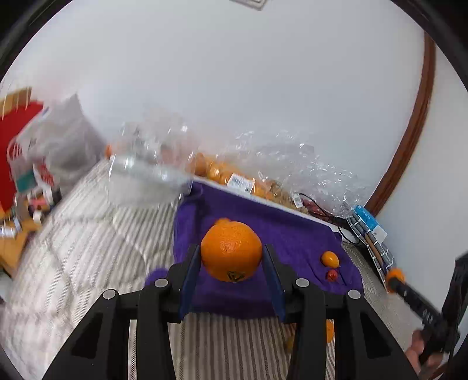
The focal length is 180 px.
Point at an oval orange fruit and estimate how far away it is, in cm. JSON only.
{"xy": [230, 247], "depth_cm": 10.8}
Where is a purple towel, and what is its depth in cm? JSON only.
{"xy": [299, 240], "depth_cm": 35.6}
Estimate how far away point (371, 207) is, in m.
0.63
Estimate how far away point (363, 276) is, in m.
0.35
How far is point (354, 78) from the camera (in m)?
0.36
